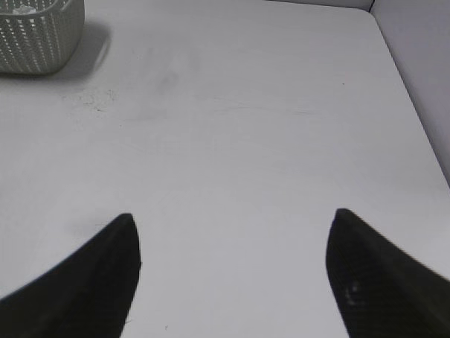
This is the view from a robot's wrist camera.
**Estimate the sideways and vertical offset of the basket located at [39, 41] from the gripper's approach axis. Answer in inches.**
Left 8.3 inches; up 1.2 inches

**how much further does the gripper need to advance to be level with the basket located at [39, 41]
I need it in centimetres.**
33.4 centimetres

